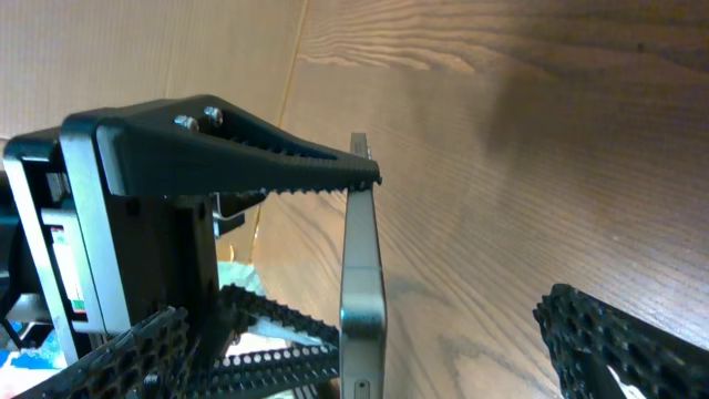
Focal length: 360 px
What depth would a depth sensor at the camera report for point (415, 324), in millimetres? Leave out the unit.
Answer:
321
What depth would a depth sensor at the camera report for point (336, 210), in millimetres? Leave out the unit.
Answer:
483
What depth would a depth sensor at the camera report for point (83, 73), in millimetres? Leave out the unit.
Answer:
574
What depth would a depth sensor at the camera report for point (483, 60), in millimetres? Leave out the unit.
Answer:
286
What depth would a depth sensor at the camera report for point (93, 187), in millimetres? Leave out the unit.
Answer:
90
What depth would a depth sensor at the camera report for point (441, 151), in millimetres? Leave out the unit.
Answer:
316
